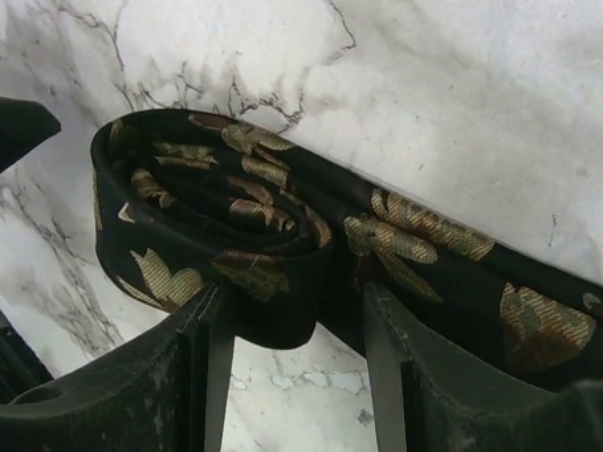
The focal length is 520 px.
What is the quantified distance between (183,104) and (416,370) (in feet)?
0.465

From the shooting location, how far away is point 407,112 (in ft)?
0.452

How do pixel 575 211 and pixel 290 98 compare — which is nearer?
pixel 575 211

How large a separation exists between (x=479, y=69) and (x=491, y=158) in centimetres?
2.2

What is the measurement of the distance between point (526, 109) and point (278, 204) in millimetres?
72

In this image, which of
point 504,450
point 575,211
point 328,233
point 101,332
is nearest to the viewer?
point 504,450

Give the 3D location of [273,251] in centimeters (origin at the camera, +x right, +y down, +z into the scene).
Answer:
(-0.7, 0.7, 13.7)

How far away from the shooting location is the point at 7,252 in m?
0.314

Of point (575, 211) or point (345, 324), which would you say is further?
point (345, 324)

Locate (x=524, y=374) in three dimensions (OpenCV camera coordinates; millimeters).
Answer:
(53, 35, 122)

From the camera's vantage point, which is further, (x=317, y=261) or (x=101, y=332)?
(x=101, y=332)

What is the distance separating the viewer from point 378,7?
0.136m

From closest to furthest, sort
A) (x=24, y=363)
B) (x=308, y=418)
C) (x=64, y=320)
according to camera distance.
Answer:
(x=308, y=418) → (x=64, y=320) → (x=24, y=363)

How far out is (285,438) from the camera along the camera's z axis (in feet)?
0.647

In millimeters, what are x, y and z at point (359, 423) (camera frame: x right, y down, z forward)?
(20, 66, 173)

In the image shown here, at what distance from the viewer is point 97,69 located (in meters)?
0.218

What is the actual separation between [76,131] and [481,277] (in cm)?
19.3

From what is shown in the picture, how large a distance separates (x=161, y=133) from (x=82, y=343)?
6.39 inches

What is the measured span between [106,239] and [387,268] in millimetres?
82

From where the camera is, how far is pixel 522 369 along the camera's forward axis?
0.398 ft

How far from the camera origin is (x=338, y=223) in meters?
0.146

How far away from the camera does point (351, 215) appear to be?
0.475 ft

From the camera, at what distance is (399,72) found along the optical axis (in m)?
0.137
